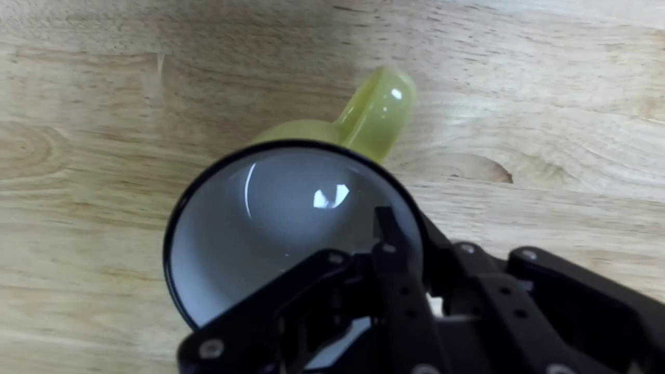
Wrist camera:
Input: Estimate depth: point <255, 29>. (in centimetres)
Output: Roughly 22.4 cm
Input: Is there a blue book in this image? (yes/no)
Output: No
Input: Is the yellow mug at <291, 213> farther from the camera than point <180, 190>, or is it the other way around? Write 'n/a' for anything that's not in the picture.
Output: Point <180, 190>
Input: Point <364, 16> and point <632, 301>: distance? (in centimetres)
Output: Roughly 18.9 cm
